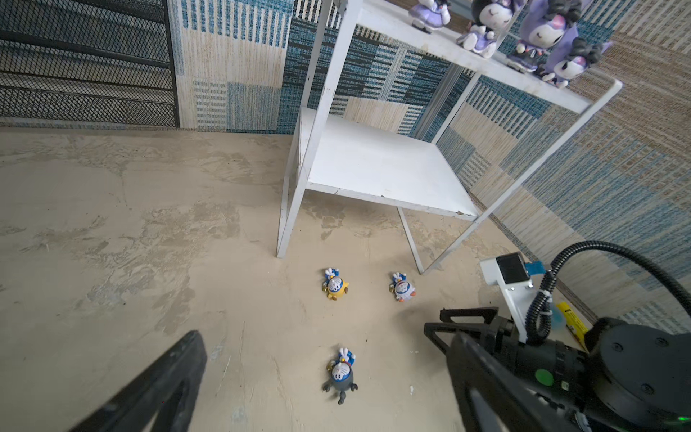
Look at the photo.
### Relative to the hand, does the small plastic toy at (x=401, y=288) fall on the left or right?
Easy: right.

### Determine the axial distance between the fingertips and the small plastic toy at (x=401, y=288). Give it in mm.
It's 252 mm.

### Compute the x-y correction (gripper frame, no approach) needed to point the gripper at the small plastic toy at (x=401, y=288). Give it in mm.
It's 125 mm to the right and 215 mm down in the gripper's frame.

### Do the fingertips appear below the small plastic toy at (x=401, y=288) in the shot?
Yes.

